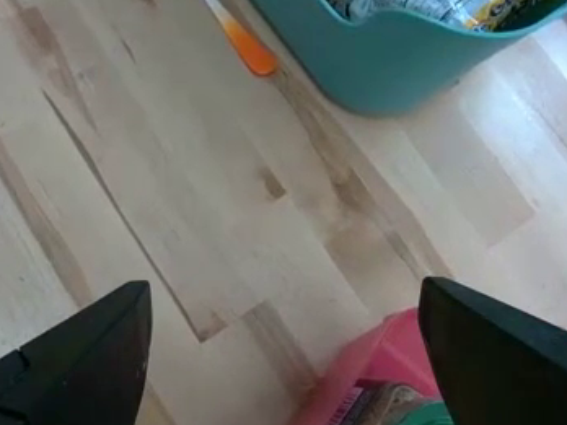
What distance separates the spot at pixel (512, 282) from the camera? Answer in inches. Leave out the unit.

13

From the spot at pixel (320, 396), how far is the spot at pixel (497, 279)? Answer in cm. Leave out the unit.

14

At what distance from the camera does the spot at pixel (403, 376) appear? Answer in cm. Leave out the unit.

25

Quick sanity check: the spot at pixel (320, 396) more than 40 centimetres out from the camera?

no

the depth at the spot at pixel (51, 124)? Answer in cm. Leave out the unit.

29

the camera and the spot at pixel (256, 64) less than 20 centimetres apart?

no

